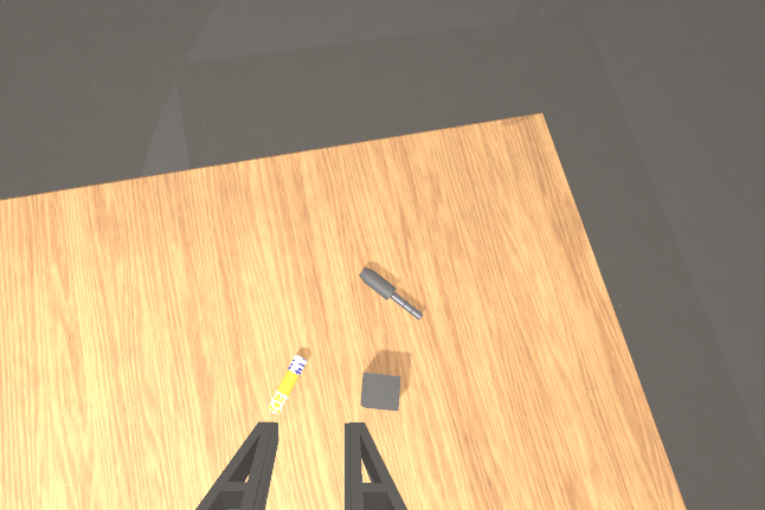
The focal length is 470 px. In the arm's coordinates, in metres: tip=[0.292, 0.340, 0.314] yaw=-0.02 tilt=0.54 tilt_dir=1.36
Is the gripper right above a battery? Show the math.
Battery: pixel (287, 385)
Spot straight below the gripper: (298, 392)
Gap right in the picture ≈ -0.008 m
Gap up in the picture ≈ 0.006 m
Picture right, in the arm's axes = (cos(yaw), sin(yaw)) = (cos(-0.02), sin(-0.02)) = (1.000, -0.020)
Picture up, in the arm's axes = (-sin(yaw), cos(yaw)) = (0.020, 1.000)
Move = gap right * picture right + gap up * picture up = -0.008 * (1.000, -0.020) + 0.006 * (0.020, 1.000) = (-0.008, 0.006) m
New position = tip + move = (0.292, 0.340) + (-0.008, 0.006) = (0.284, 0.346) m
Length of the move = sqrt((-0.008)^2 + 0.006^2) = 0.010 m
Lined up (within 0.02 m)? 0.010 < 0.02, so yes
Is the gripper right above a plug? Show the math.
Plug: pixel (387, 290)
Spot straight below the gripper: (298, 392)
Gap right in the picture ≈ 0.069 m
Gap up in the picture ≈ 0.078 m
Picture right, in the arm's axes = (cos(yaw), sin(yaw)) = (cos(-0.02), sin(-0.02)) = (1.000, -0.020)
Picture up, in the arm's axes = (-sin(yaw), cos(yaw)) = (0.020, 1.000)
Move = gap right * picture right + gap up * picture up = 0.069 * (1.000, -0.020) + 0.078 * (0.020, 1.000) = (0.071, 0.077) m
New position = tip + move = (0.292, 0.340) + (0.071, 0.077) = (0.363, 0.417) m
Length of the move = sqrt(0.071^2 + 0.077^2) = 0.105 m
Lined up (within 0.02 m)? 0.105 >= 0.02, so no
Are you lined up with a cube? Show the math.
Cube: pixel (380, 392)
Spot straight below the gripper: (298, 392)
Gap right in the picture ≈ 0.060 m
Gap up in the picture ≈ 0.001 m
Picture right, in the arm's axes = (cos(yaw), sin(yaw)) = (cos(-0.02), sin(-0.02)) = (1.000, -0.020)
Picture up, in the arm's axes = (-sin(yaw), cos(yaw)) = (0.020, 1.000)
Move = gap right * picture right + gap up * picture up = 0.060 * (1.000, -0.020) + 0.001 * (0.020, 1.000) = (0.060, 0.000) m
New position = tip + move = (0.292, 0.340) + (0.060, 0.000) = (0.352, 0.340) m
Length of the move = sqrt(0.060^2 + 0.000^2) = 0.060 m
Lined up (within 0.02 m)? 0.060 >= 0.02, so no
